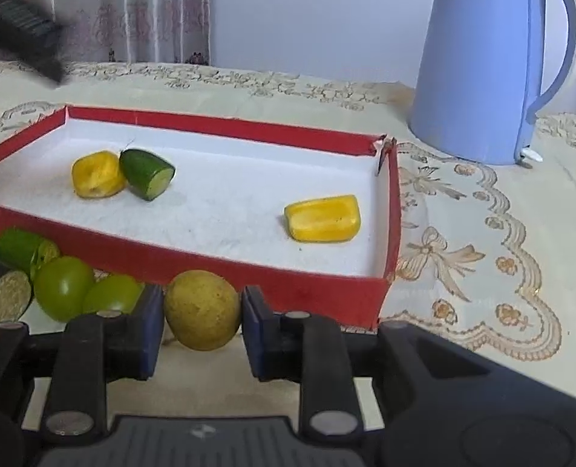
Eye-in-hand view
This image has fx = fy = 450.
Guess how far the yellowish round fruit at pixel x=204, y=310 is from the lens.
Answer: About 13.2 cm
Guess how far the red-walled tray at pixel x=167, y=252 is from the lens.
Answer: About 23.1 cm
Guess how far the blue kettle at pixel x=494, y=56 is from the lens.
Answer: About 40.5 cm
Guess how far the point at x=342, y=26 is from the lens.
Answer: About 118.5 cm
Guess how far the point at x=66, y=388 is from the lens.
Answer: About 6.4 cm
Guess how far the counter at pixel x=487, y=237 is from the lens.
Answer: About 33.0 cm
